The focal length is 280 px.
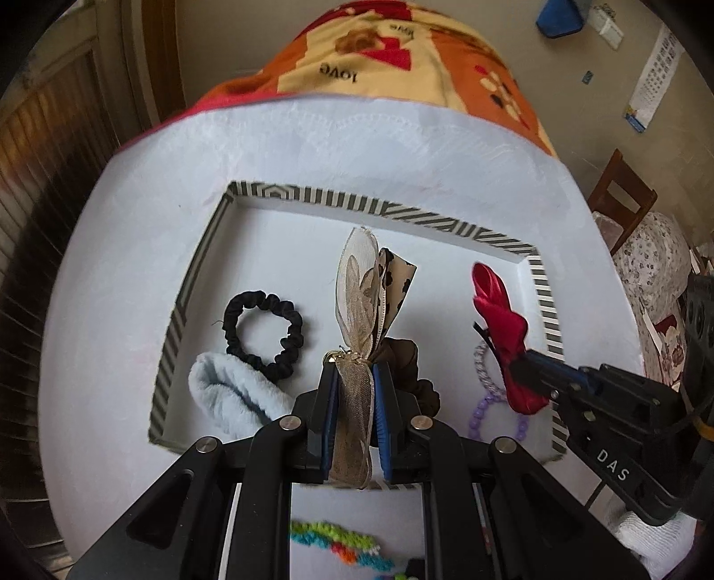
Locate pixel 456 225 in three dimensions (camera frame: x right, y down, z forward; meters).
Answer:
(0.099, -0.073, 0.252)

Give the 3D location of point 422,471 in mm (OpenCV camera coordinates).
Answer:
(19, 49, 65)

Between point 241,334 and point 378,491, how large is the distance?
0.160m

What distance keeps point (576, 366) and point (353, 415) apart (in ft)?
1.023

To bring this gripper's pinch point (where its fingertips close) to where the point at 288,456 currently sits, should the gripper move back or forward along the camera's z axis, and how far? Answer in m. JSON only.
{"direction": "back", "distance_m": 0.062}

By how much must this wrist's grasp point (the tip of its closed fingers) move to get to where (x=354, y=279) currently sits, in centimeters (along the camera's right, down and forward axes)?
(-0.1, -4.4, 0.0)

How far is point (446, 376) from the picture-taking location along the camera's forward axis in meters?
0.215

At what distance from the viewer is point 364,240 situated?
135 millimetres

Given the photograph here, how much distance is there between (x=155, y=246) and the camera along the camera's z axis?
212 millimetres

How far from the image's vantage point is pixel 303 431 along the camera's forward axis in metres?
0.076

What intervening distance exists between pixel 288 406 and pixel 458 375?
0.146 m

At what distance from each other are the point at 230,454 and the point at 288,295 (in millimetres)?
161

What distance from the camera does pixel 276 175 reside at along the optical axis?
251mm

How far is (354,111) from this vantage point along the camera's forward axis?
271 mm

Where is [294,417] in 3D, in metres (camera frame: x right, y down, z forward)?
(-0.020, 0.038, 0.081)

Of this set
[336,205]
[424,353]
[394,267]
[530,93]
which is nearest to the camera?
[394,267]

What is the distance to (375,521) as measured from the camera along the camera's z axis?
0.155m

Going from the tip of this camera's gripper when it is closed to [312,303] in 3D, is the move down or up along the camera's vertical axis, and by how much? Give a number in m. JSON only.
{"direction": "up", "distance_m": 0.031}

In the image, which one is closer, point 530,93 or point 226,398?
point 226,398

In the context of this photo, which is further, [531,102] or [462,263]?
[531,102]

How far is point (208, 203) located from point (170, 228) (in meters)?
0.048

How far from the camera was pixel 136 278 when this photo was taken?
0.195m

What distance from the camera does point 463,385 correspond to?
0.703 ft

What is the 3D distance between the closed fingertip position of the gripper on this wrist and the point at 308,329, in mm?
89

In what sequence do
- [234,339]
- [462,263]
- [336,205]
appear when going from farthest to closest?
[462,263] > [336,205] > [234,339]

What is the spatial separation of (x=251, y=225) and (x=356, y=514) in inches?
10.33

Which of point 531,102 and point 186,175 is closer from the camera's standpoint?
point 186,175
